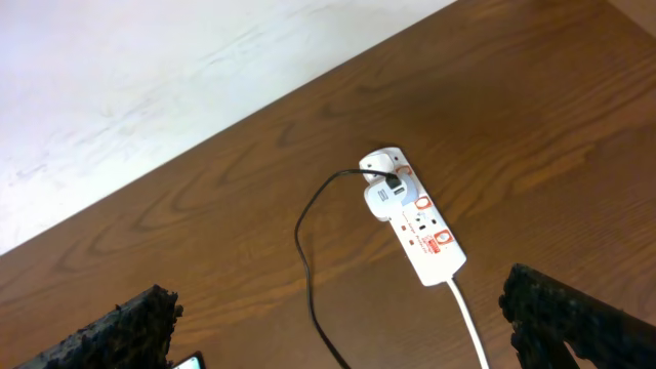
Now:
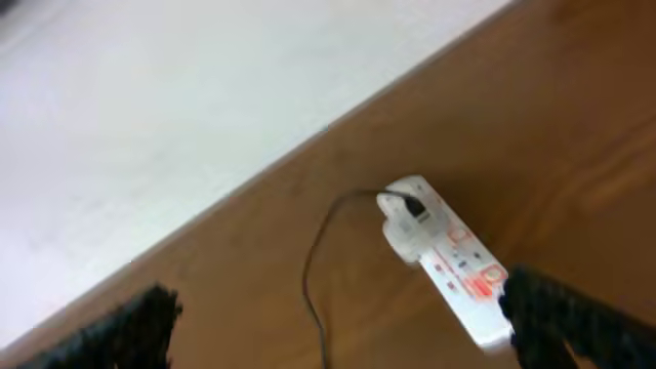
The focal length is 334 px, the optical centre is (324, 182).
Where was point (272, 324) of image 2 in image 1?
[264, 256]
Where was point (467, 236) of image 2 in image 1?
[429, 205]
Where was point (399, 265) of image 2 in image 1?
[372, 221]
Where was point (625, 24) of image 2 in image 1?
[590, 29]
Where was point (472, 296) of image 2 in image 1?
[425, 252]
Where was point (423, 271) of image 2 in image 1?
[391, 228]
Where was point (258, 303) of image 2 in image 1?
[252, 239]
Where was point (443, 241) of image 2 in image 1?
[410, 208]
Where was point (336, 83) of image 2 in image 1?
[330, 40]
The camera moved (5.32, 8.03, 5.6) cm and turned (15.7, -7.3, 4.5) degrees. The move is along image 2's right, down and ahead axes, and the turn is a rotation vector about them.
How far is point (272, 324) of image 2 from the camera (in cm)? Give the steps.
Same point in image 1: (264, 256)
Lens distortion: small
Corrected for the turn = (264, 256) rotated by (-15.7, 7.3, -4.5) degrees = (314, 363)
Shift in x = 314 - 272 = 42 px
Pixels from centre = 314 - 324 = -10 px
Depth = (focal length * move right - pixels from centre * move ahead) / shift = (334 * 5.32 - (-10) * 5.6) / 42 = (1776.88 - (-56)) / 42 = 1832.88 / 42 = 43.6 cm
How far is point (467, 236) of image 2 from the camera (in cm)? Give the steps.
Same point in image 1: (429, 205)
Lens distortion: small
Corrected for the turn = (429, 205) rotated by (-15.7, 7.3, -4.5) degrees = (491, 294)
Shift in y = 294 - 236 = 58 px
Pixels from centre = 294 - 182 = 112 px
Depth = (focal length * move down - pixels from centre * move ahead) / shift = (334 * 8.03 - 112 * 5.6) / 58 = (2682.02 - 627.2) / 58 = 2054.82 / 58 = 35.4 cm
